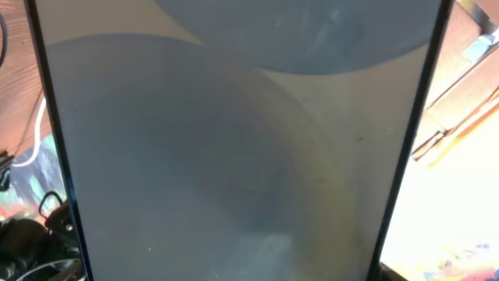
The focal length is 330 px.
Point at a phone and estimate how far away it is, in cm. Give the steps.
Pixel: (235, 85)
Edge pixels: (60, 161), (405, 161)
Size in the image = 405 − 60 = 345 px
Real size ≈ 7.7 cm
Depth = focal length × real size ÷ size in the image = 330 × 7.7 ÷ 345 = 7.4 cm
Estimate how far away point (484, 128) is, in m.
0.860
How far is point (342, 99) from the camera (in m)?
0.068
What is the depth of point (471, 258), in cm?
109.0
